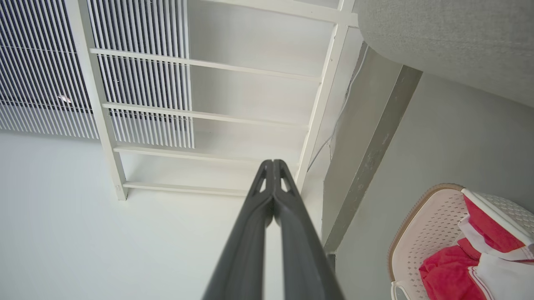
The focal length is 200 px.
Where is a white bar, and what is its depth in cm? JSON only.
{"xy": [97, 51], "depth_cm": 66.7}
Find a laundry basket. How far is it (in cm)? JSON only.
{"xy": [429, 232], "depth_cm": 42.5}
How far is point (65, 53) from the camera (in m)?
0.789
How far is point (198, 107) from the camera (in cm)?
101.6
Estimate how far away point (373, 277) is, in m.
0.728
